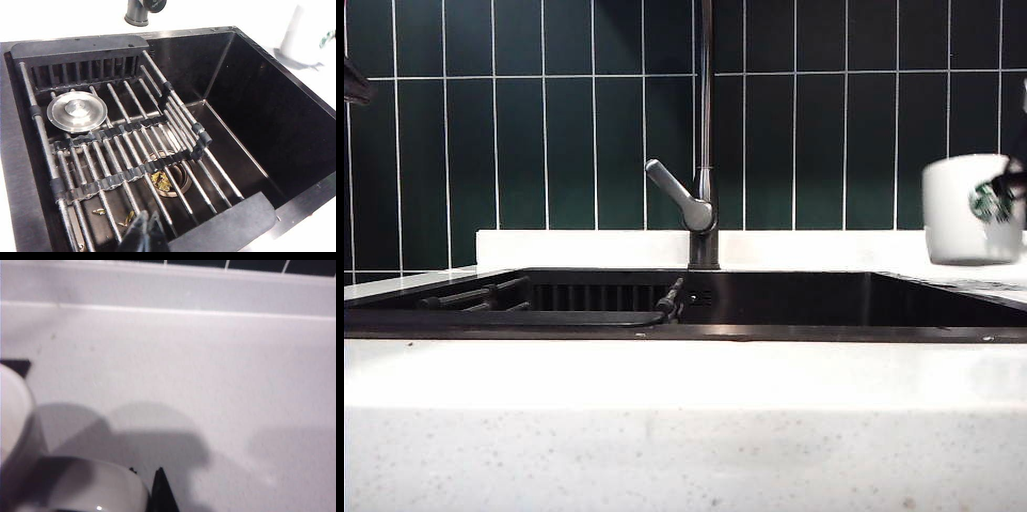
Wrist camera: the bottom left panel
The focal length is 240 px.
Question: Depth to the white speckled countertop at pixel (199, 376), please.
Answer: 24.5 cm.

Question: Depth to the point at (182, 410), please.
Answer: 21.2 cm.

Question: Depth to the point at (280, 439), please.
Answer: 20.1 cm.

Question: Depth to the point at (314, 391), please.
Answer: 24.5 cm.

